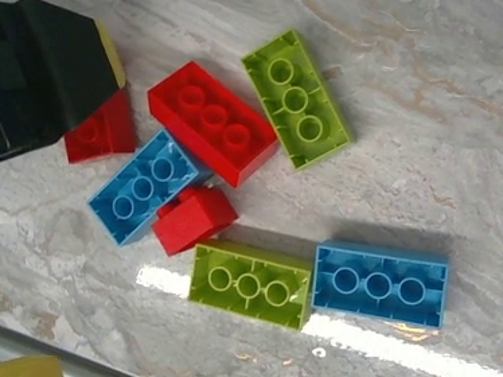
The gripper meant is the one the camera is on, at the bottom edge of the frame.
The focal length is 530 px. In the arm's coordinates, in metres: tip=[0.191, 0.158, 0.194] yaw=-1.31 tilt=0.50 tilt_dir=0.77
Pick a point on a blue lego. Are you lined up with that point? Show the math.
Blue lego: pixel (359, 278)
Spot straight below the gripper: (413, 242)
Offset right in the image ≈ -0.024 m
Offset up in the image ≈ -0.015 m
Image right, in the arm's axes = (cos(yaw), sin(yaw)) = (cos(-1.31), sin(-1.31)) = (0.258, -0.966)
Image up, in the arm's axes = (-sin(yaw), cos(yaw)) = (0.966, 0.258)
Move = offset right × image right + offset up × image up = -0.024 × (0.258, -0.966) + (-0.015) × (0.966, 0.258) = (-0.021, 0.019) m
Goal = tip + move = (0.191, 0.158) + (-0.021, 0.019) = (0.170, 0.177) m
Distance to move = √((-0.021)² + 0.019²) = 0.028 m
Lined up (within 0.02 m)? 0.028 ≥ 0.02, so no
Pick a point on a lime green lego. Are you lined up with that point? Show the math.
Lime green lego: pixel (299, 105)
Spot straight below the gripper: (413, 242)
Offset right in the image ≈ -0.055 m
Offset up in the image ≈ 0.070 m
Image right, in the arm's axes = (cos(yaw), sin(yaw)) = (cos(-1.31), sin(-1.31)) = (0.258, -0.966)
Image up, in the arm's axes = (-sin(yaw), cos(yaw)) = (0.966, 0.258)
Move = offset right × image right + offset up × image up = -0.055 × (0.258, -0.966) + 0.070 × (0.966, 0.258) = (0.053, 0.071) m
Goal = tip + move = (0.191, 0.158) + (0.053, 0.071) = (0.244, 0.229) m
Distance to move = √(0.053² + 0.071²) = 0.089 m
Lined up (within 0.02 m)? 0.089 ≥ 0.02, so no
